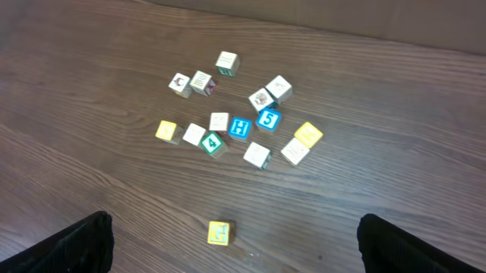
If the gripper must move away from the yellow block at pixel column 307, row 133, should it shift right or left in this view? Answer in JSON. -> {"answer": "left"}
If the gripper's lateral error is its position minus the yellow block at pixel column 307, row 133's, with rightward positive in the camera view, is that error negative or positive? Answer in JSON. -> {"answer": "negative"}
